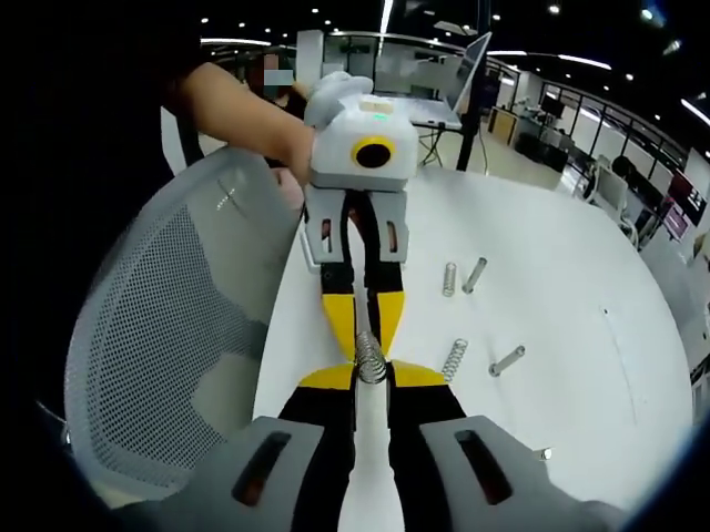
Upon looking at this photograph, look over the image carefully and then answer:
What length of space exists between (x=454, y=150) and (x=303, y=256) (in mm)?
3415

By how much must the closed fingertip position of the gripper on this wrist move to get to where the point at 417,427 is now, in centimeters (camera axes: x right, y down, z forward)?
(1.2, -1.2, -6.9)

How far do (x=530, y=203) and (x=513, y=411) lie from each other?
0.56m

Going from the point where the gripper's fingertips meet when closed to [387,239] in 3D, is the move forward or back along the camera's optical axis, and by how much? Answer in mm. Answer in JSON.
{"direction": "forward", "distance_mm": 51}

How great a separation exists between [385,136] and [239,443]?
14.9 centimetres

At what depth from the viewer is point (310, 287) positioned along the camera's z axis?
29.7 centimetres

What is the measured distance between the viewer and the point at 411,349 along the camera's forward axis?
24.3cm

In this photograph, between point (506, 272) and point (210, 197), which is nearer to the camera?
point (210, 197)

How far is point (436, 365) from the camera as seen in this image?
23.1 cm

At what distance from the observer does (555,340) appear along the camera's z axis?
0.793ft

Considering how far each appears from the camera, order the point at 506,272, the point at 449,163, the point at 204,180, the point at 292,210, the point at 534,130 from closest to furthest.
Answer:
1. the point at 204,180
2. the point at 506,272
3. the point at 292,210
4. the point at 449,163
5. the point at 534,130

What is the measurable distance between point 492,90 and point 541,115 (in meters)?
1.41

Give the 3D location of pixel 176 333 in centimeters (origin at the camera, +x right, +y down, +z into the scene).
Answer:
(-17.8, 6.8, 16.3)

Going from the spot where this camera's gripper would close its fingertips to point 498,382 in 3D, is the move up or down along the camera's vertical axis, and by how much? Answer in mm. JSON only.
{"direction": "down", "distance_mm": 77}

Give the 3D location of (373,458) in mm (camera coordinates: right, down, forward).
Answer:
(8, 181, 159)

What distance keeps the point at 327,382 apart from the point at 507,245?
0.41 meters

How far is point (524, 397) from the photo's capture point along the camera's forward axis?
192 mm

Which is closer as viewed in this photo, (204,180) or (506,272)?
(204,180)

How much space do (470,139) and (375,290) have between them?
2.188 feet

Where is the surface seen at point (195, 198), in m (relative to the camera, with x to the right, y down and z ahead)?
(-0.192, -0.071, 0.210)

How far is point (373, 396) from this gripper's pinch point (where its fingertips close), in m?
0.11

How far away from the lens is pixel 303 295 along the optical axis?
0.941 ft

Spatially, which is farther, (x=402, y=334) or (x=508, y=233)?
(x=508, y=233)

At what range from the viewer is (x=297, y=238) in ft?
1.18

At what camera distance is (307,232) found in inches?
6.52

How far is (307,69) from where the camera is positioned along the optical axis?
4.04 meters

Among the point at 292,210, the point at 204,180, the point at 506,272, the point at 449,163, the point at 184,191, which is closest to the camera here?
the point at 184,191
